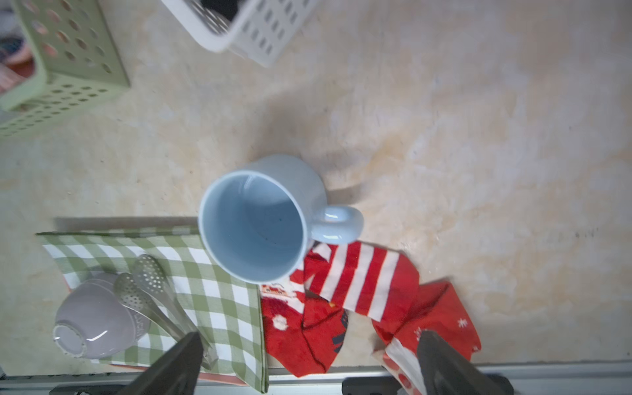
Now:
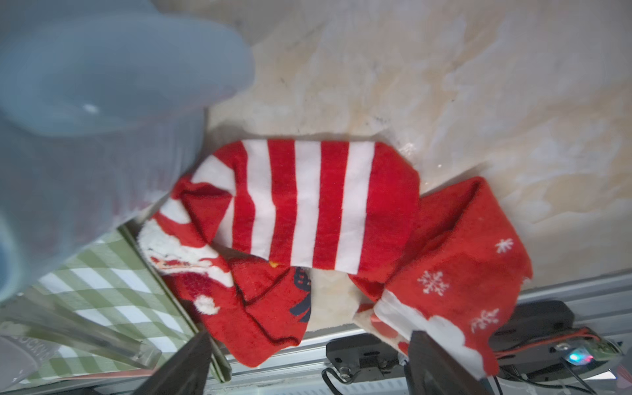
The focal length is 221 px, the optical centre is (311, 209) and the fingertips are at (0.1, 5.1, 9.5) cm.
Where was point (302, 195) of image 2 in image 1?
[358, 270]
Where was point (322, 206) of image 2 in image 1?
[367, 278]
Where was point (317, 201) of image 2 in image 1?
[365, 274]
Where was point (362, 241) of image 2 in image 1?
[385, 302]
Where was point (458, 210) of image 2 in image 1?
[437, 297]
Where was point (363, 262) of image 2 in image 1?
[384, 315]
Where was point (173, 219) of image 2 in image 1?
[296, 266]
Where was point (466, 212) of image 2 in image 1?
[441, 298]
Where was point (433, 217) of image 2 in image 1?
[424, 297]
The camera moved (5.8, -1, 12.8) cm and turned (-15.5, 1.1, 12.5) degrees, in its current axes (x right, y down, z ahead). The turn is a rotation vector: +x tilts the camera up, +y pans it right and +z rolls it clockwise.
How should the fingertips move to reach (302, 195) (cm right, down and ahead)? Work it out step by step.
Same point in image 1: (358, 270)
Lens distortion: small
Corrected for the turn = (358, 270) rotated by (15.5, -1.1, -12.5) degrees = (358, 198)
Shift in x = 358 - 302 = 56 px
Pixels from centre = 358 - 311 = 47 px
Depth = (focal length * move right - pixels from centre * move ahead) / shift = (221 * 5.8 - 47 * 12.8) / 56 = (1281.8 - 601.6) / 56 = 680.2 / 56 = 12.1 cm
Right of the camera = (x - centre x) * depth / focal length = (302 - 311) * 12.1 / 221 = -0.5 cm
Down from the camera = (y - centre y) * depth / focal length = (195 - 209) * 12.1 / 221 = -0.8 cm
From the fingertips = (right, down, depth) - fingertips = (-0.5, -0.8, 12.1) - (0.1, 5.1, 9.5) = (-0.6, -5.9, 2.6) cm
Between the fingers? no
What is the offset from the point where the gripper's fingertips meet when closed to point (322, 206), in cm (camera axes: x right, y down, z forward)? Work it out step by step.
Same point in image 1: (367, 278)
Lens distortion: small
Corrected for the turn = (367, 278) rotated by (15.5, -1.1, -12.5) degrees = (367, 204)
Shift in x = 367 - 322 = 45 px
Pixels from centre = 367 - 311 = 56 px
Depth = (focal length * move right - pixels from centre * move ahead) / shift = (221 * 5.8 - 56 * 12.8) / 45 = (1281.8 - 716.8) / 45 = 565 / 45 = 12.6 cm
Right of the camera = (x - centre x) * depth / focal length = (322 - 311) * 12.6 / 221 = 0.6 cm
Down from the camera = (y - centre y) * depth / focal length = (206 - 209) * 12.6 / 221 = -0.2 cm
From the fingertips = (right, down, depth) - fingertips = (0.6, -0.2, 12.6) - (0.1, 5.1, 9.5) = (0.5, -5.3, 3.1) cm
Between the fingers? no
